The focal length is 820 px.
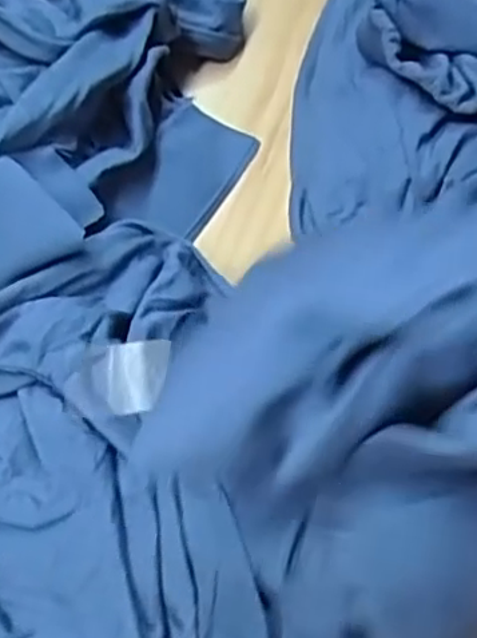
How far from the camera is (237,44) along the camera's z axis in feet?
2.43

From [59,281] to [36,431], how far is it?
0.11 metres

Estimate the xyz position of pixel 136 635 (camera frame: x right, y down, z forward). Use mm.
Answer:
(-60, 187, 467)

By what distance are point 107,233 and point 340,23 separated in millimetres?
297

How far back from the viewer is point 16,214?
56.9 cm

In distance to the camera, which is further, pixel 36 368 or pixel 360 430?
pixel 36 368

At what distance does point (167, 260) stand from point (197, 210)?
8.5 centimetres

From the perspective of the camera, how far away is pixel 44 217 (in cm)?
56.5

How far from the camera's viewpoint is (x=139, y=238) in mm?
588

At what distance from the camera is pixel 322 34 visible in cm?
74.2

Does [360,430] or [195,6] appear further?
[195,6]

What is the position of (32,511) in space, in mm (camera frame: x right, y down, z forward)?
(-123, 115, 475)

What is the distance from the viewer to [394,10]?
0.66 m

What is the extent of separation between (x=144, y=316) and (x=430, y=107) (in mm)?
269

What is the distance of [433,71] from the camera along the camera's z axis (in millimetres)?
644

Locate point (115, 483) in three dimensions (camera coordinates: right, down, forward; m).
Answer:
(-0.075, 0.100, 0.489)

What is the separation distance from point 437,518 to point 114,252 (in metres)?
0.36

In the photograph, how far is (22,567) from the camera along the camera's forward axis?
47.5 centimetres

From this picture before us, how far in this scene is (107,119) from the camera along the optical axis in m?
0.66

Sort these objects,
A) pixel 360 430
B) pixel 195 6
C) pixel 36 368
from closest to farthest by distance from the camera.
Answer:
pixel 360 430
pixel 36 368
pixel 195 6

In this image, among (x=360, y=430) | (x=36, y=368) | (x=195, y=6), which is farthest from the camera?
(x=195, y=6)

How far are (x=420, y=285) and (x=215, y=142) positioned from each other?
451mm
